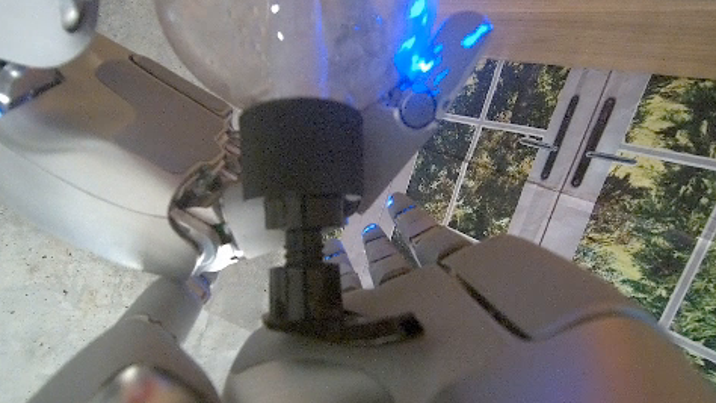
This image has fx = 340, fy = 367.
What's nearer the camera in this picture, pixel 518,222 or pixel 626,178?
pixel 626,178
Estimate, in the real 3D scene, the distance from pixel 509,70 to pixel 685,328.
42.5 cm
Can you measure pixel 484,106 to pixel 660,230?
31.5 cm
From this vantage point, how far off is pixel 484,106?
65.7 cm
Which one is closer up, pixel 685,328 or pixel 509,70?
pixel 685,328
